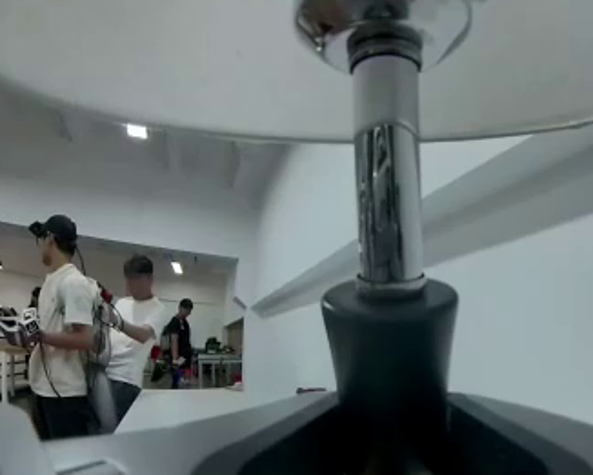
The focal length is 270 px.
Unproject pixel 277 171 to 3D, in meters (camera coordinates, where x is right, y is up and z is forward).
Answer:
(-0.214, 0.686, 2.989)

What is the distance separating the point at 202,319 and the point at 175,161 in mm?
2327

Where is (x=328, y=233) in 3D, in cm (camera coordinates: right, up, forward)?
(15.3, 1.9, 135.7)

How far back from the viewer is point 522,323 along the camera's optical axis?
0.48 m

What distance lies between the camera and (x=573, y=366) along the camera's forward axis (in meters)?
0.33

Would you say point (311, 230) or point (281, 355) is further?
point (281, 355)

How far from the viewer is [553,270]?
1.391 ft

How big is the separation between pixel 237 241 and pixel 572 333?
357.0cm

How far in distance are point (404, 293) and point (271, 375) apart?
281.0 centimetres

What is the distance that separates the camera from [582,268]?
0.36 metres

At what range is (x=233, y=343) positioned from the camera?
4019 mm

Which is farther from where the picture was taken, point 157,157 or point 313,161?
point 157,157

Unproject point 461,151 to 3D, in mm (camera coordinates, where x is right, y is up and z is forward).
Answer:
(402, 233, 598)

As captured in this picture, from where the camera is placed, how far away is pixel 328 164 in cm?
155.0

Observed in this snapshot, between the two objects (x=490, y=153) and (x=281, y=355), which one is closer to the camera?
(x=490, y=153)

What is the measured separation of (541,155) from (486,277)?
35.7 cm

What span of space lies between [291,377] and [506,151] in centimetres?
206.6

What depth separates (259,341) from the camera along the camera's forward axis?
3.20 m

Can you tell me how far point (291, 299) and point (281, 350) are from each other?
496mm

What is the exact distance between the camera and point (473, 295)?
2.103 feet

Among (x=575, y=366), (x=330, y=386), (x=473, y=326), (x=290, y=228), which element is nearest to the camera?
(x=575, y=366)

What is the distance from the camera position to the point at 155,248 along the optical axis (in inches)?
135.69

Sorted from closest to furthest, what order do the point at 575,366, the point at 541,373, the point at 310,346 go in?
the point at 575,366, the point at 541,373, the point at 310,346
